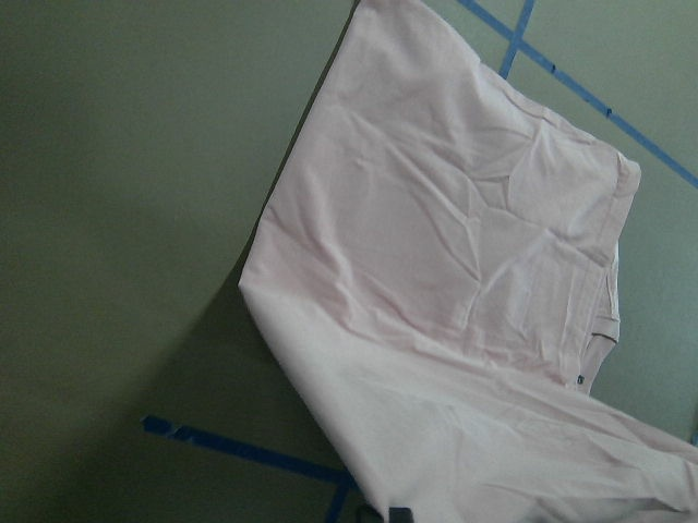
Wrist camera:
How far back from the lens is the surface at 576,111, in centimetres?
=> Roughly 48.3cm.
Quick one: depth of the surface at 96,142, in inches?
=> Roughly 12.7in.
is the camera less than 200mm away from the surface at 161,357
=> No.
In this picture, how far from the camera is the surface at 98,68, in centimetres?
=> Roughly 32.3cm.
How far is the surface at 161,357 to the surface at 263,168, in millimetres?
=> Roughly 149mm.
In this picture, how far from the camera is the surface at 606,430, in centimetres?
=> Roughly 43.7cm.
